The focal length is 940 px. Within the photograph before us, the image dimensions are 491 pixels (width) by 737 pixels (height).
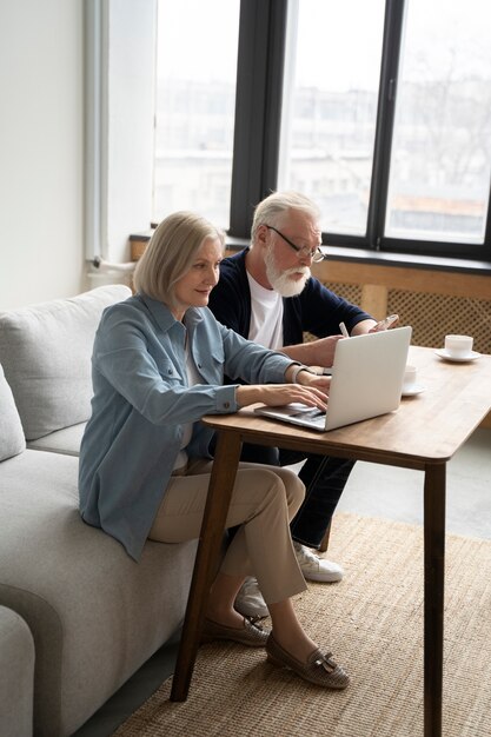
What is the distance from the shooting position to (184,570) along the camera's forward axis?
2.21 metres

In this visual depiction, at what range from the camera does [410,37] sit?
4.27 metres

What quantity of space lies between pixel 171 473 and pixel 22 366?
2.19 ft

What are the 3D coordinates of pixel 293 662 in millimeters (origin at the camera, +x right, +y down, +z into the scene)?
(109, 662, 2127)

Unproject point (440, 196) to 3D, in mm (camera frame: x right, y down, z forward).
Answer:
(909, -802, 4391)

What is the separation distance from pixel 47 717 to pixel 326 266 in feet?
9.21

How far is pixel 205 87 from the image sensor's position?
15.3 ft

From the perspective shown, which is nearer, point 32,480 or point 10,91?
point 32,480

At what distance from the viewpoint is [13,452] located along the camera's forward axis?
2424mm

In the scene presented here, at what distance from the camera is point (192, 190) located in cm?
477

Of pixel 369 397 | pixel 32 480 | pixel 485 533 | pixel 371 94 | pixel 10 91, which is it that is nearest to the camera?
pixel 369 397

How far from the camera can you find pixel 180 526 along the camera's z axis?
2.06 m

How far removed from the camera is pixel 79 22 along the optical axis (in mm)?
4074

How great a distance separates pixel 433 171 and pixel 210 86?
1.18 m

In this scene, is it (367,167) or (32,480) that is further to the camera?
(367,167)

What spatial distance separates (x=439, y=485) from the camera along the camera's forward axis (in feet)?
5.82

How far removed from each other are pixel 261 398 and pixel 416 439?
1.05 ft

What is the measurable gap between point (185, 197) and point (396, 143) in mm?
1095

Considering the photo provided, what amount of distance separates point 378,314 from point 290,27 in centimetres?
143

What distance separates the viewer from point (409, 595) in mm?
2576

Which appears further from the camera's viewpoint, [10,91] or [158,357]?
[10,91]

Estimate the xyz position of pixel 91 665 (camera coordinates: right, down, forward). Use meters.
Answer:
(-0.30, 0.58, 1.86)

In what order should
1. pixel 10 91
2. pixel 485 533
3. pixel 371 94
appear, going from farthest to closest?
pixel 371 94
pixel 10 91
pixel 485 533
